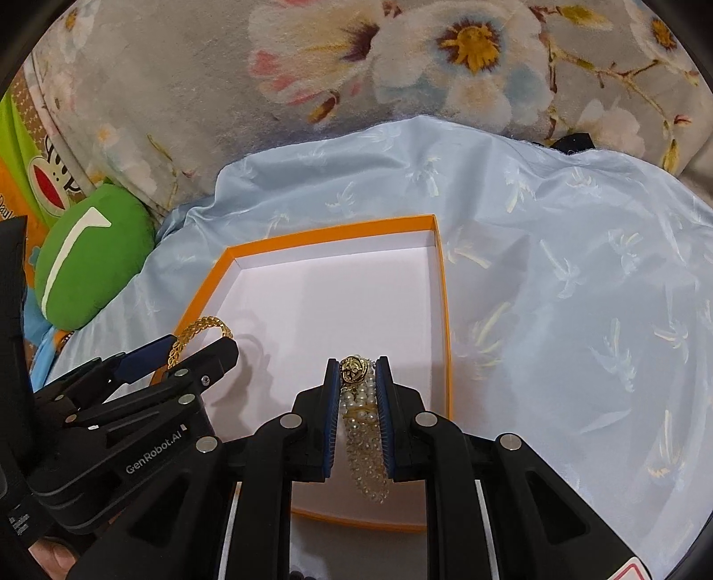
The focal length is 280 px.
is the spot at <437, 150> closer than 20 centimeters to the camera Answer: No.
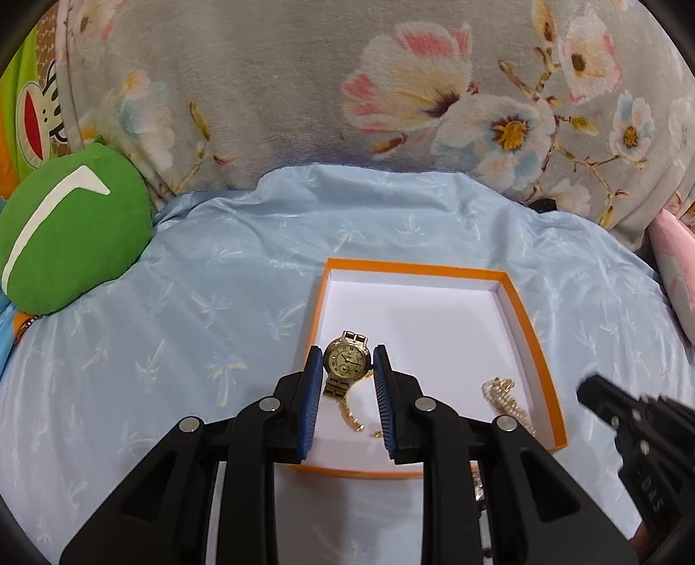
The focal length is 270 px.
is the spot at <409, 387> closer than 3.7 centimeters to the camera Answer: No.
